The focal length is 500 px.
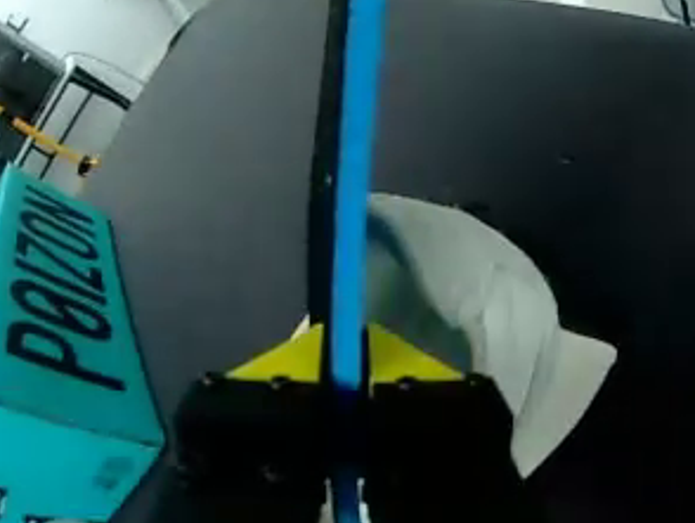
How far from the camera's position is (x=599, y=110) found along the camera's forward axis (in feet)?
0.721

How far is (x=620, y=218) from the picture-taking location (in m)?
0.197

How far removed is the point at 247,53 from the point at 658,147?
469 millimetres

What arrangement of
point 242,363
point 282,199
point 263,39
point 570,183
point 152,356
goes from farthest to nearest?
point 263,39, point 152,356, point 282,199, point 242,363, point 570,183

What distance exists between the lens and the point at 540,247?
0.221 metres

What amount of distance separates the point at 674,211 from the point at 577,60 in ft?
0.354

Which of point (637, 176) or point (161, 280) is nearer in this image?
point (637, 176)

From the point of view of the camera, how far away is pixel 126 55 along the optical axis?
2573 millimetres

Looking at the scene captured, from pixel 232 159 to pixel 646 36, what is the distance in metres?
0.358

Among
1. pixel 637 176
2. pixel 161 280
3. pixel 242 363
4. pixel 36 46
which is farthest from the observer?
pixel 36 46

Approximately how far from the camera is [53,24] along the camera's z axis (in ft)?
7.398

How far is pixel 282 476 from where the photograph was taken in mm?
73

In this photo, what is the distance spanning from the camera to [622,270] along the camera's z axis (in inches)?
7.48

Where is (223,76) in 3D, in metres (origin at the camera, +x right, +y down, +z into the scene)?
(-0.149, -0.216, 0.552)

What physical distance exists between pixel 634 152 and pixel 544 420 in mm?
126

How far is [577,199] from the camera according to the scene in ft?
0.705

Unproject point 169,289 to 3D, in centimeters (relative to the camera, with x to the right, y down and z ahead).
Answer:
(-16.0, 3.0, 43.4)

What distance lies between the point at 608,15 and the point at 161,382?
1.362ft

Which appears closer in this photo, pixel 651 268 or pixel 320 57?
pixel 651 268

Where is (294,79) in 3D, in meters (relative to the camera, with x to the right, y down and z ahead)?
(-0.049, -0.165, 0.433)

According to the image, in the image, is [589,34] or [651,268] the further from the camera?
[589,34]

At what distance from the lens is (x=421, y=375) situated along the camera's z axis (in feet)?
0.306

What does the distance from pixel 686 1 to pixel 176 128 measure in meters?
0.946
